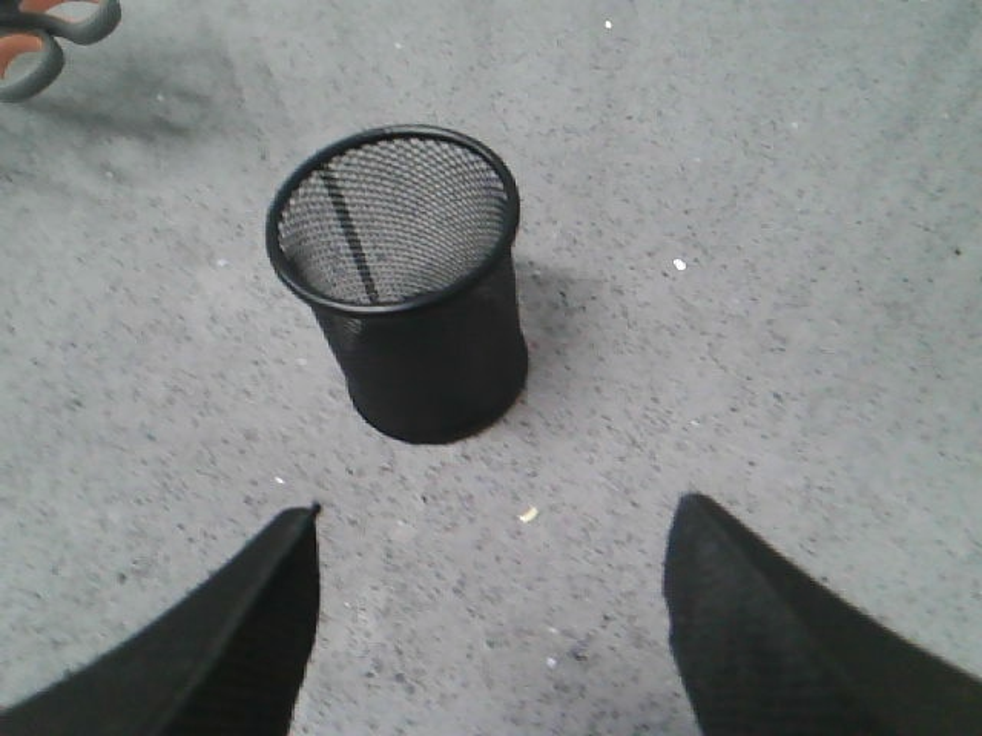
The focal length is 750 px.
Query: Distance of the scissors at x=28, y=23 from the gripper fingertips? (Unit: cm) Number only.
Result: 40.7
